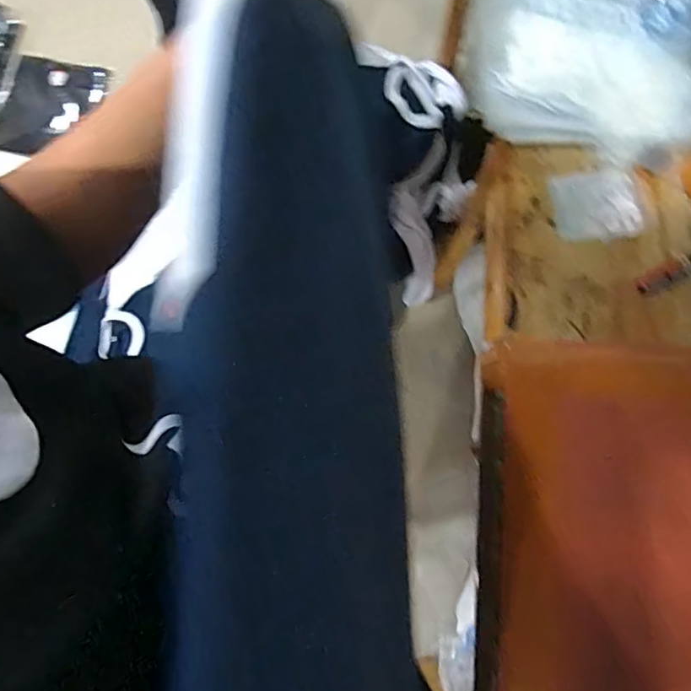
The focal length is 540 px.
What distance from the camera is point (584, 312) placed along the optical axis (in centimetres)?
69.1

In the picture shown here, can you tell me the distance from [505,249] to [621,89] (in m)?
0.28

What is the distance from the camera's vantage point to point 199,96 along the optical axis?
0.84 metres

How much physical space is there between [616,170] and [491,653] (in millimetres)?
592

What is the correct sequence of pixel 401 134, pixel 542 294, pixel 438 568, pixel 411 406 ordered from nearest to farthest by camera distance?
pixel 542 294, pixel 401 134, pixel 438 568, pixel 411 406

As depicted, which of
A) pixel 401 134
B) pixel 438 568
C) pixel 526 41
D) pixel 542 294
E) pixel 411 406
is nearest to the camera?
pixel 542 294

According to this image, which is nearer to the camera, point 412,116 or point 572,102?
point 572,102

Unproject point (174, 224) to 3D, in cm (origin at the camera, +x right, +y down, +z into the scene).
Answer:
(-30.0, -21.5, 94.9)

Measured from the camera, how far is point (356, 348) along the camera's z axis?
3.992 ft

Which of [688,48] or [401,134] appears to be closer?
[688,48]

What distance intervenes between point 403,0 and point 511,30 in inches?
59.80

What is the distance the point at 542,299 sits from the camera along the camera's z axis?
679mm

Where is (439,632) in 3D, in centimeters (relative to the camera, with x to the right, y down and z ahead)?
(18.7, 56.2, 108.0)

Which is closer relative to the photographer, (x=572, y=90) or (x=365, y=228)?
(x=572, y=90)

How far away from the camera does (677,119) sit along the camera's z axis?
0.71 meters

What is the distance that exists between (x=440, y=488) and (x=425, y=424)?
171 mm

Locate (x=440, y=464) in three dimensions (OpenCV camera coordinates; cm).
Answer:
(25.6, 31.4, 144.2)

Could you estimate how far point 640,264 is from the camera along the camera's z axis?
0.69 metres

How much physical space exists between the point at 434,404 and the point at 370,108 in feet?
2.59

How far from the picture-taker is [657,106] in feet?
2.34

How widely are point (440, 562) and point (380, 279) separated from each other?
2.341ft

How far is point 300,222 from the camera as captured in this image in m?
1.05

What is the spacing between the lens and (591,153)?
0.73 meters
